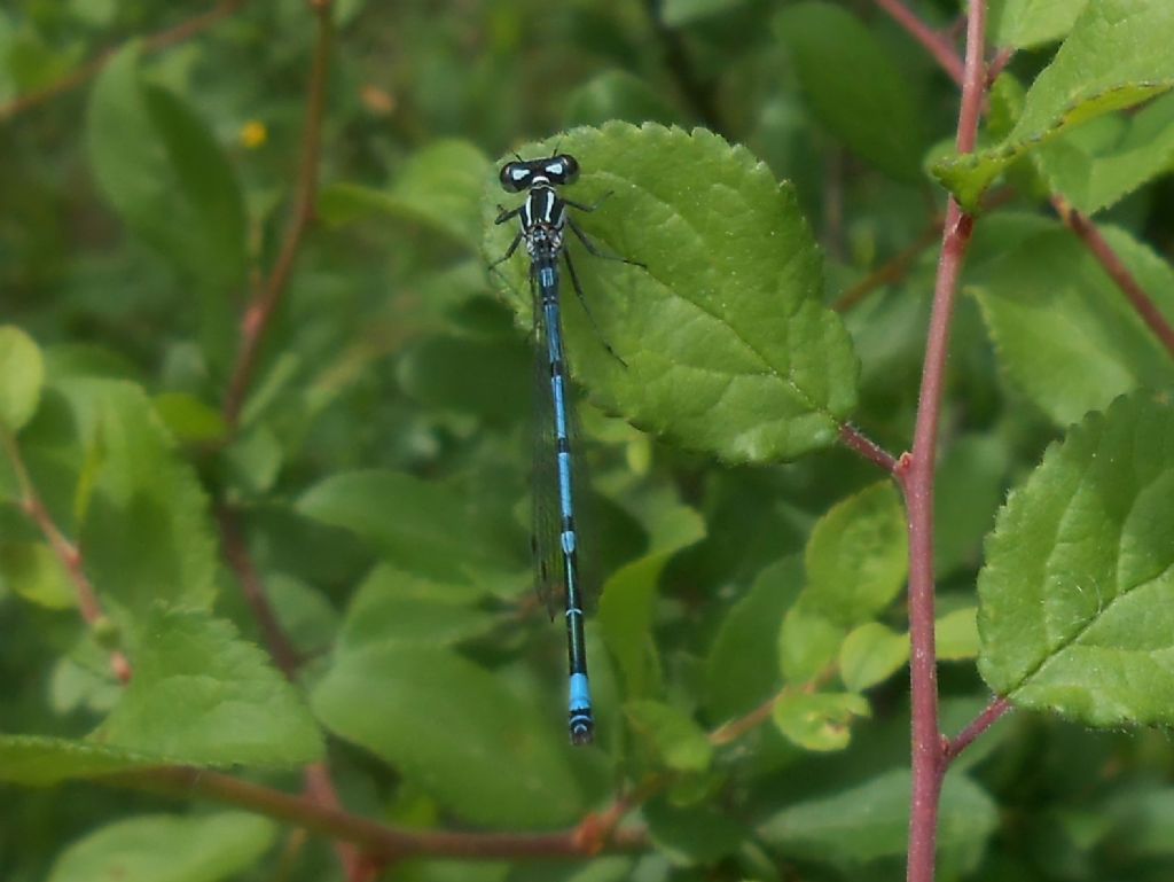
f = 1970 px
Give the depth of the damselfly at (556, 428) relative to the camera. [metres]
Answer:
0.133
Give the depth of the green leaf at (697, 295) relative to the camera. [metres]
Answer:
0.099
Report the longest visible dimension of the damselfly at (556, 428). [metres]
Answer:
0.036
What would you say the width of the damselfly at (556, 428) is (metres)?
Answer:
0.005
